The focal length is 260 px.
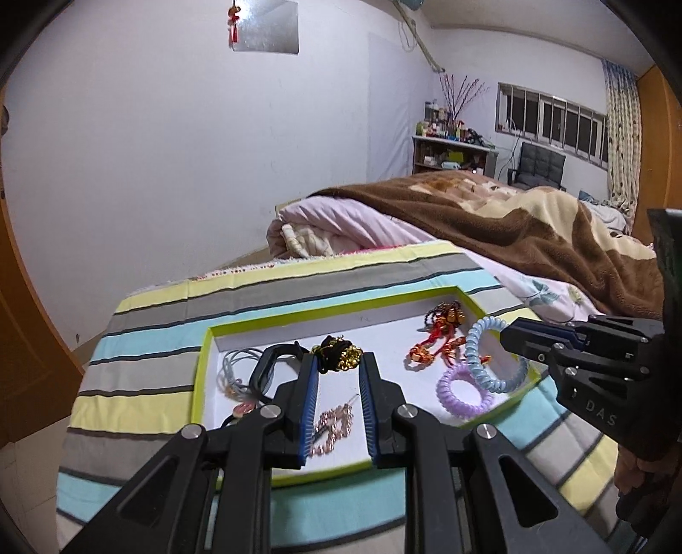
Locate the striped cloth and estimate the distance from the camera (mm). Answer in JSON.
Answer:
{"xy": [299, 286], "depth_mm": 344}

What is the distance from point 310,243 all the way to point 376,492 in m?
0.565

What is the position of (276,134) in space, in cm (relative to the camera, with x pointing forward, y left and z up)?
(116.0, 31.4, 82.1)

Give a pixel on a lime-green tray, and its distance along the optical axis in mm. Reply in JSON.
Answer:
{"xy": [205, 371], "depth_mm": 200}

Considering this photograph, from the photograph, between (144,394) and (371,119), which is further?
(371,119)

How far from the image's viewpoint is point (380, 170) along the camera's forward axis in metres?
1.882

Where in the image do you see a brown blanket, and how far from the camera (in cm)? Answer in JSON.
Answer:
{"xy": [512, 222], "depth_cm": 57.5}

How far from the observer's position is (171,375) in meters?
0.220

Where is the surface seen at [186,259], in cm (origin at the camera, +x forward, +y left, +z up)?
(111.1, 72.8, 16.0)

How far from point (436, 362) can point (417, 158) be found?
237.2cm

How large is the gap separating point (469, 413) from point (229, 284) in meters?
0.329

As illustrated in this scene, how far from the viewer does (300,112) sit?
1181 millimetres

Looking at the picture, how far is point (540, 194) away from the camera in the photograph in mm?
574

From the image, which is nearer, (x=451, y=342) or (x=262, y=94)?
(x=451, y=342)

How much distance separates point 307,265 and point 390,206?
13.46 inches

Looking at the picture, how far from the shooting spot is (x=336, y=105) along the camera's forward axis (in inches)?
51.59

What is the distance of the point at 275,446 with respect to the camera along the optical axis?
0.212 feet

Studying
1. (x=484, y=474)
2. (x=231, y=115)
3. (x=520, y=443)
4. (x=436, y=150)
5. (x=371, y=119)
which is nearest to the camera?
(x=484, y=474)

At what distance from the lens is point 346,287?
34.1cm

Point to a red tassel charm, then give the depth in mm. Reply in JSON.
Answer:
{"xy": [439, 341], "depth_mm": 258}

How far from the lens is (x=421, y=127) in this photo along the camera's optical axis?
195.3 centimetres

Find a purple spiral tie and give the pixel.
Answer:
(463, 390)
